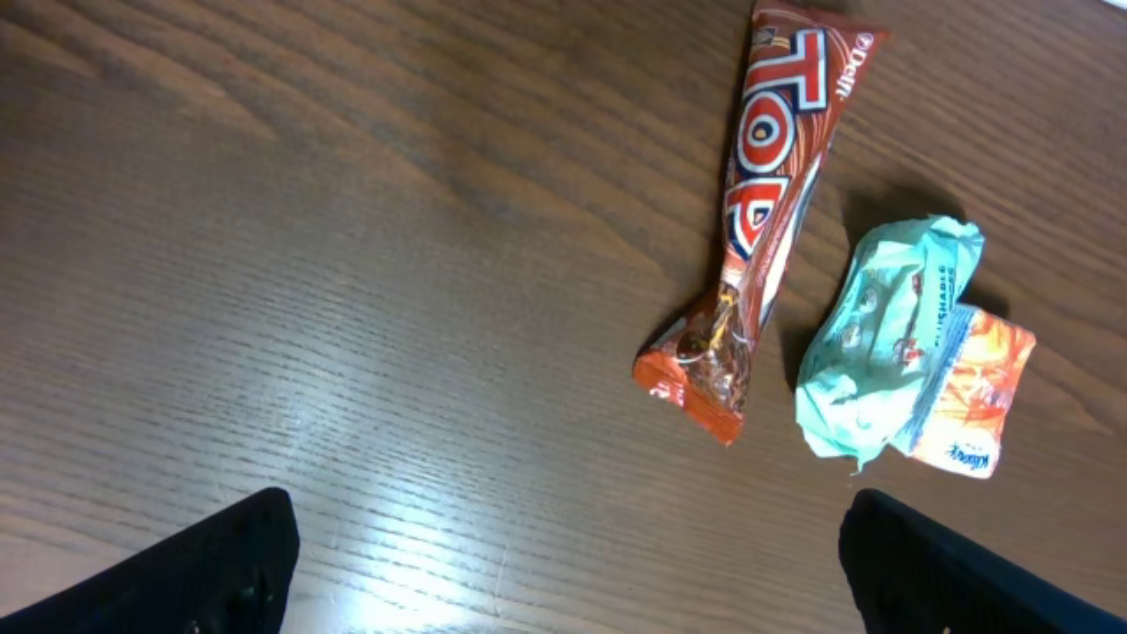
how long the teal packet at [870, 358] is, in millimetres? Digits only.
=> 114
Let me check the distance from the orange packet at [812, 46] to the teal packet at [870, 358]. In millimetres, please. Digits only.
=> 130
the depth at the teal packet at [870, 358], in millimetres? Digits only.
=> 245
